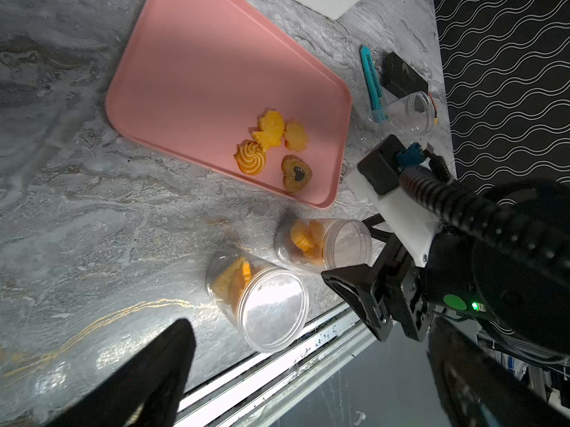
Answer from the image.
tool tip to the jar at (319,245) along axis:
0.17m.
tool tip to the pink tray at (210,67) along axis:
0.27m.
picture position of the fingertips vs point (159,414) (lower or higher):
Higher.
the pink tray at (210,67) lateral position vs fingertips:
Left 0.13m.
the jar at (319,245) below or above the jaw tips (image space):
Above.
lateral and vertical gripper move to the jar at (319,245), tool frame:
Right 0.01m; down 0.09m.
